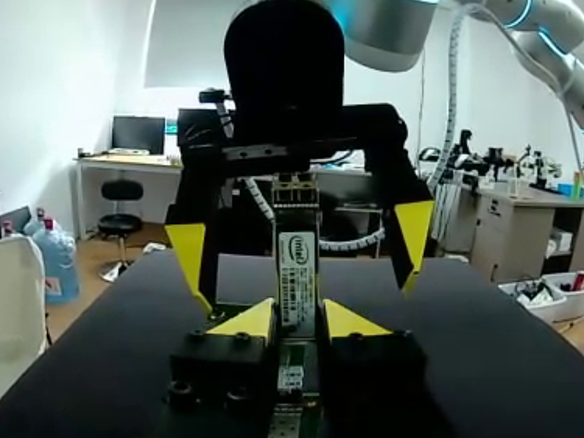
pixel (433, 102) distance from lens = 2.8 meters
3D distance between pixel (140, 19) and pixel (520, 151) = 4.2 meters
pixel (77, 181) or the optical module at pixel (293, 248) nearer camera = The optical module at pixel (293, 248)
direct distance pixel (77, 181)–the optical module at pixel (293, 248) = 2.9 meters
closer to viewer pixel (377, 279) vs pixel (120, 53) = Pixel (377, 279)
range to pixel (151, 123) = 2.8 meters
pixel (520, 151) depth value = 2.8 meters
